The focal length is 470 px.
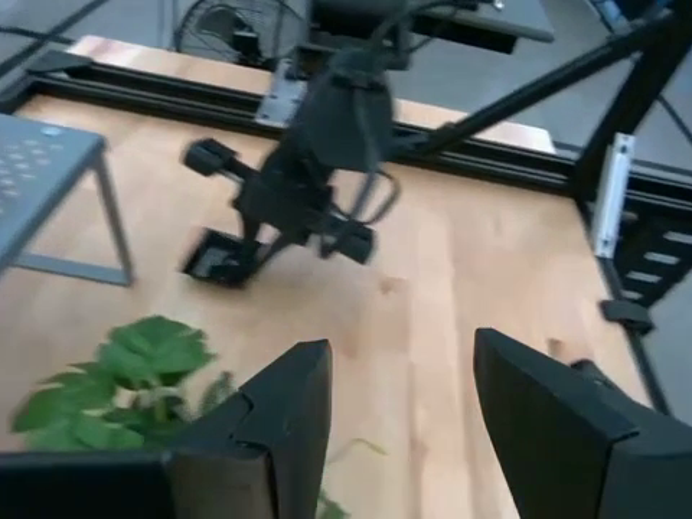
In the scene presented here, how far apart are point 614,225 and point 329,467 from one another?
0.454 meters

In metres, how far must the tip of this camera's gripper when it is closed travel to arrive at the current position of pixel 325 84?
0.232

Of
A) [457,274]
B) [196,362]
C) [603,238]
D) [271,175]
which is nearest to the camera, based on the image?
[196,362]

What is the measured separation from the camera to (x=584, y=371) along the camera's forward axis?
40.5 centimetres

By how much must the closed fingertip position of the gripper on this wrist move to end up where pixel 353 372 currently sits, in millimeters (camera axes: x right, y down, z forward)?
(-5, 77, 292)

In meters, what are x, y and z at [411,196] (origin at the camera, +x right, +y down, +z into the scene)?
(0.082, -0.078, 0.582)

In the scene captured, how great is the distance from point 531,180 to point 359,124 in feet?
1.349

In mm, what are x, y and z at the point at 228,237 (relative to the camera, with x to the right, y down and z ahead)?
(-118, -22, 472)

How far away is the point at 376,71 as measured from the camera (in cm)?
29.8

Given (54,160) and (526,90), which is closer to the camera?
(54,160)

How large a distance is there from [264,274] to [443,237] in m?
0.213

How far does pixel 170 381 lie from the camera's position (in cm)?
23.1

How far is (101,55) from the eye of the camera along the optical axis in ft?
2.234

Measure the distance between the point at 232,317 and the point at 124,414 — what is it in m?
0.189

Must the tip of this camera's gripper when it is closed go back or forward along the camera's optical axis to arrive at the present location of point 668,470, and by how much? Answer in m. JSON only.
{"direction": "back", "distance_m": 0.062}

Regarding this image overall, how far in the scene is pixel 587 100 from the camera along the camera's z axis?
2.935 metres

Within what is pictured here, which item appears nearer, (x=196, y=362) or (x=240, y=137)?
(x=196, y=362)

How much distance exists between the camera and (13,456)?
37 millimetres

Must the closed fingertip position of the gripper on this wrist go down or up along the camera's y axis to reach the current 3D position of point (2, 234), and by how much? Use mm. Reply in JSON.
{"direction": "up", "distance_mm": 33}

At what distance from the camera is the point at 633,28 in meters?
0.485

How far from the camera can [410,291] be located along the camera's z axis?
475 millimetres

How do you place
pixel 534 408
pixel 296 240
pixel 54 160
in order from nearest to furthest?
pixel 534 408 → pixel 54 160 → pixel 296 240

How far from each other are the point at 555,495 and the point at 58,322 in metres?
0.417

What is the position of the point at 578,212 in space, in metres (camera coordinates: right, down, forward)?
(0.313, -0.063, 0.619)

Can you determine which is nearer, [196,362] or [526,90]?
[196,362]

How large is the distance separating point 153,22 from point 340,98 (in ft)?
9.471

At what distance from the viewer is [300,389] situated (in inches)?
2.97
